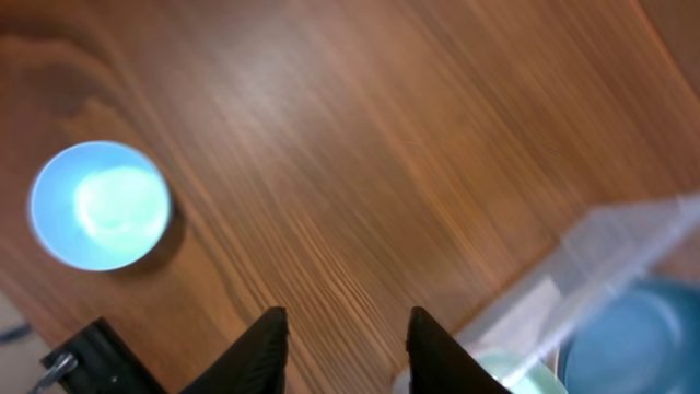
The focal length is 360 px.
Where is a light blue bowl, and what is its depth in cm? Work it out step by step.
Location: (98, 195)
Edges: (51, 159), (146, 253)
Size in pixels = √((146 − 51)² + (253 − 159)²) = 134 px
True size ≈ 12.5 cm
Depth = focal length × true size / size in pixels = 360 × 12.5 / 134 = 33.6 cm
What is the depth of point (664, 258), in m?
0.452
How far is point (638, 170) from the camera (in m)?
0.456
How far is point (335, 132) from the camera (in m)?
0.403
